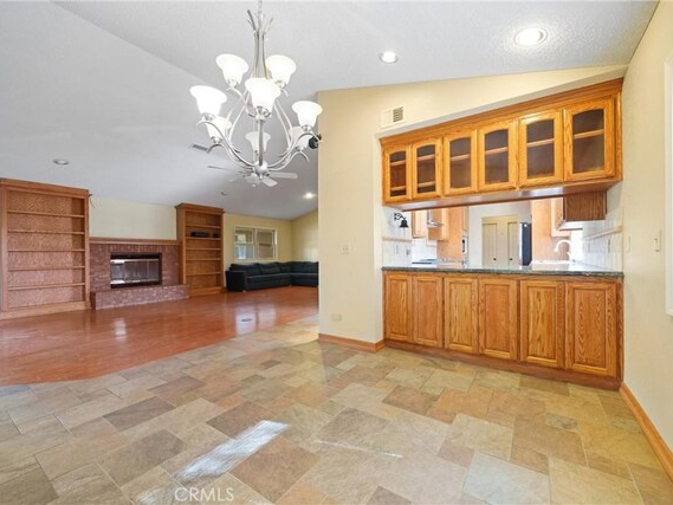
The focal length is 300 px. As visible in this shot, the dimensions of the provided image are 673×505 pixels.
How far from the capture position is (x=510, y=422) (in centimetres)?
185

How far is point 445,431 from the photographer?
70.4 inches

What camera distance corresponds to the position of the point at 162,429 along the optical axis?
190 cm

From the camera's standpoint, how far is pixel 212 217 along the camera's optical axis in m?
8.86

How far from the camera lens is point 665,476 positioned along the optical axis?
1.37m

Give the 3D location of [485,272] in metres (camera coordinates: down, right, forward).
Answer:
(0.19, 1.41, 2.76)

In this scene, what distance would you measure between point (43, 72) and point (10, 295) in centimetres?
424

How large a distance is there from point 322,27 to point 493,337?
9.76 ft

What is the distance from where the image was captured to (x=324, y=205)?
369cm

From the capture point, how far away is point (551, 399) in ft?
6.98

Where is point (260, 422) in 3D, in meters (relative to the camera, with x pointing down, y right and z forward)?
(1.09, -0.48, 1.94)

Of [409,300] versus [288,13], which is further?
[409,300]

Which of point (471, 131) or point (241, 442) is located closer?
point (241, 442)

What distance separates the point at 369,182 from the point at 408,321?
1588mm

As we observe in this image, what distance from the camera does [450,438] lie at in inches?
67.8

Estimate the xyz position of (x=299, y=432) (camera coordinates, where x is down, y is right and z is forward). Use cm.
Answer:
(109, -22, 182)

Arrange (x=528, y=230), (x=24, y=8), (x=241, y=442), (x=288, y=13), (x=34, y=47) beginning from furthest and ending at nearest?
(x=528, y=230)
(x=34, y=47)
(x=24, y=8)
(x=288, y=13)
(x=241, y=442)

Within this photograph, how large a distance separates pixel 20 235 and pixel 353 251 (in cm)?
625

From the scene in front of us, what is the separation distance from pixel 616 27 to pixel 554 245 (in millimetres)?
4001

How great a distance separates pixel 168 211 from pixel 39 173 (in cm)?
258

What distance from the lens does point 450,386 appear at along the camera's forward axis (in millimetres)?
2384

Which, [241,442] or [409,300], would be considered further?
[409,300]

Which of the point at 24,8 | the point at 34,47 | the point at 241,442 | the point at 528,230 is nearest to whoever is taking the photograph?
the point at 241,442
